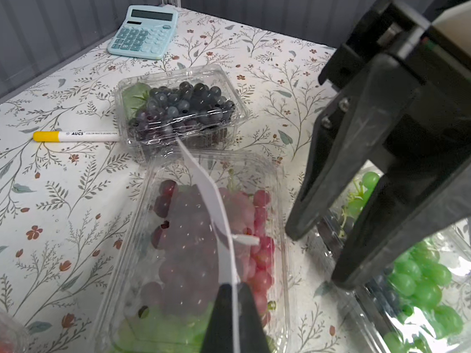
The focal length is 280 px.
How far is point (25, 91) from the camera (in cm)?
50.2
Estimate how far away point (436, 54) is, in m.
0.114
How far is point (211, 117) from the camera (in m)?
0.376
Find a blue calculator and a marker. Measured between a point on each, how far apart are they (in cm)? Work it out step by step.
Blue calculator: pixel (144, 36), depth ≈ 61.3 cm
Marker: pixel (79, 136), depth ≈ 41.8 cm
Difference across the image ≈ 20.6 cm
Depth difference = 61.3 − 41.8 = 19.5 cm
Total distance = √(difference across the image² + depth difference²) = √(20.6² + 19.5²) = 28.4 cm
